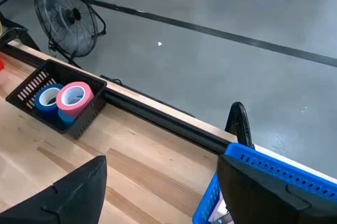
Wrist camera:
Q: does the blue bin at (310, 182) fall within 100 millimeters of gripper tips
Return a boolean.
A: False
